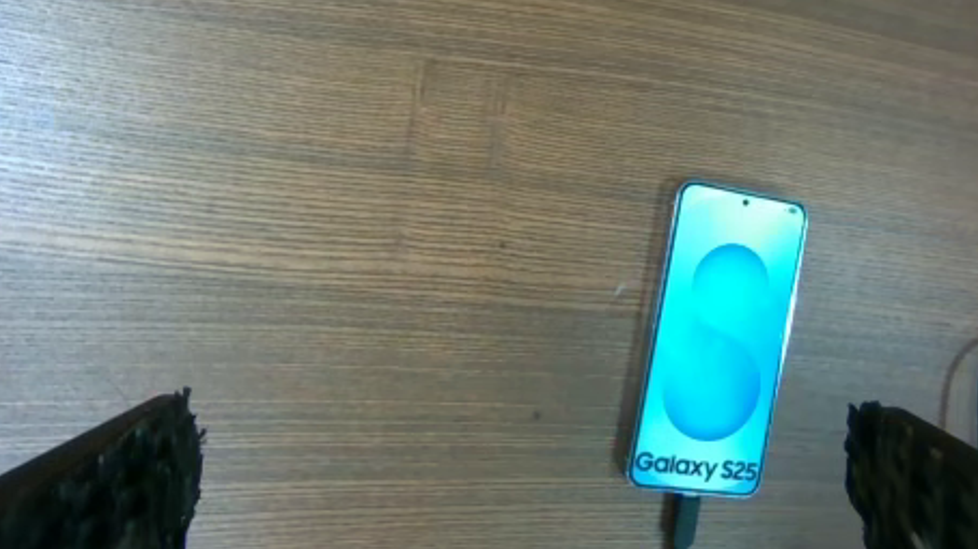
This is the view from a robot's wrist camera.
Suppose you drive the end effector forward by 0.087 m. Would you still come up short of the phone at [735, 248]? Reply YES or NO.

YES.

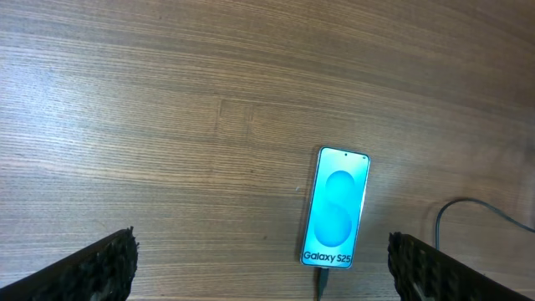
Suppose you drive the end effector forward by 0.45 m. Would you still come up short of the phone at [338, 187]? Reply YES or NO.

NO.

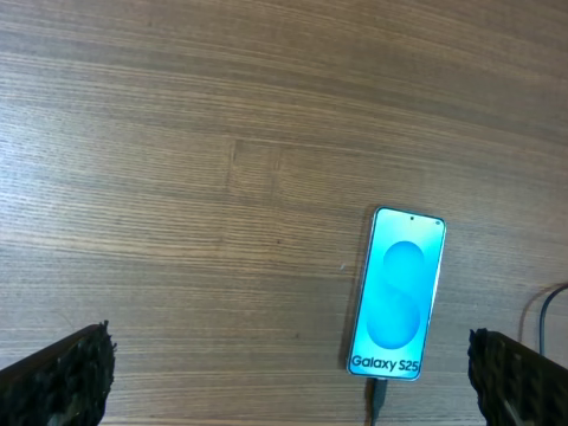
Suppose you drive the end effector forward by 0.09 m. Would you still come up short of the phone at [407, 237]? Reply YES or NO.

YES.

